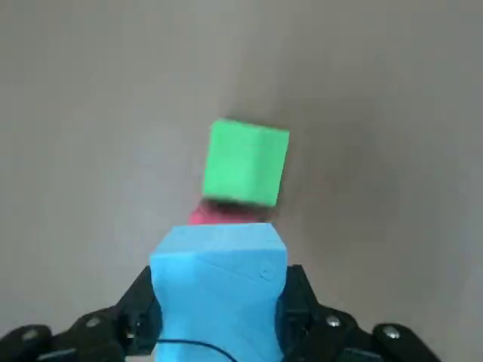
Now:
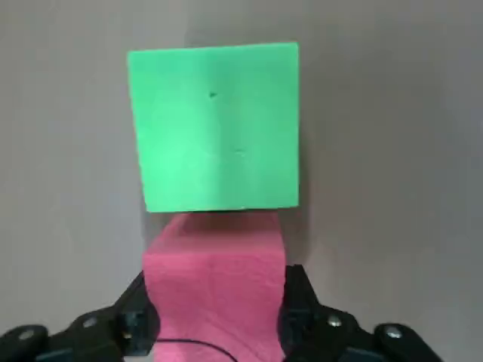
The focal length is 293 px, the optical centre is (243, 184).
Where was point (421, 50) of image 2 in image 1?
[352, 139]
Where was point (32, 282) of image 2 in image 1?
[99, 220]
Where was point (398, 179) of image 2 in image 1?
[329, 204]
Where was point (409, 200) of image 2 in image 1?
[333, 217]
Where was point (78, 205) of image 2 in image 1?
[144, 178]
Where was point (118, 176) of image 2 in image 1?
[174, 167]
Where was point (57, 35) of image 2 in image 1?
[164, 83]
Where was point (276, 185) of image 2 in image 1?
[269, 187]
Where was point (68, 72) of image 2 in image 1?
[163, 103]
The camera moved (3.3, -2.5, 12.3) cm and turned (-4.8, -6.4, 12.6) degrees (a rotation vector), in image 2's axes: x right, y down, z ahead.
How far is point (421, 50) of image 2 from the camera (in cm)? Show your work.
Match in image 1: (352, 139)
Lens distortion: small
Without the rotation = (352, 139) rotated by (4.8, 6.4, -12.6) degrees = (377, 83)
Disparity in x = 377 - 421 = -44 px
Pixels from centre = 377 - 243 = 134 px
Depth = (focal length · move right - pixels from centre · move ahead) / disparity = (293 · 3.3 - 134 · 12.3) / (-44) = (966.9 - 1648.2) / (-44) = -681.3 / (-44) = 15.5 cm
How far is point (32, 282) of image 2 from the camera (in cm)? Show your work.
Match in image 1: (99, 220)
Lens distortion: small
Without the rotation = (99, 220) rotated by (4.8, 6.4, -12.6) degrees = (147, 220)
Disparity in x = 147 - 32 = 115 px
Pixels from centre = 147 - 243 = -96 px
Depth = (focal length · move right - pixels from centre · move ahead) / disparity = (293 · 3.3 - (-96) · 12.3) / 115 = (966.9 - (-1180.8)) / 115 = 2147.7 / 115 = 18.7 cm
